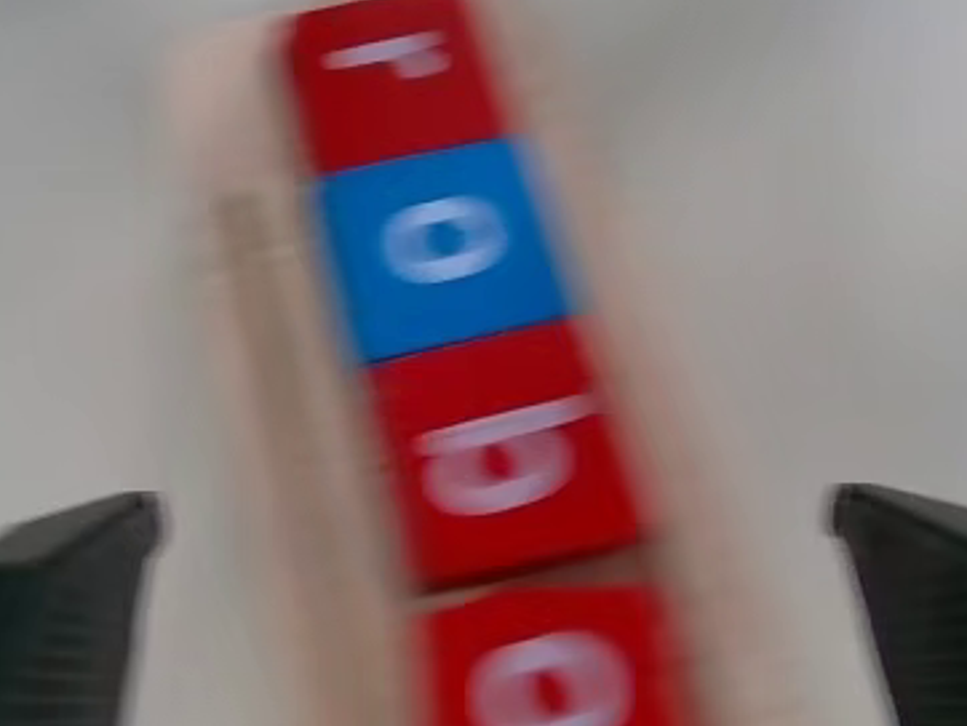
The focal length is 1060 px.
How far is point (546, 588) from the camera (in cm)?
12.0
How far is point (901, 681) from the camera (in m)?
0.090
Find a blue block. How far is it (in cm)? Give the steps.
Position in the image: (439, 238)
Opposite edges: (336, 273), (540, 222)
Span in pixels = √((540 - 336)² + (273 - 222)²) = 210 px
Real span ≈ 2.8 cm
Distance from the camera = focal length · real span / span in pixels = 1060 · 2.8 / 210 = 14.1 cm
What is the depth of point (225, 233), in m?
0.157
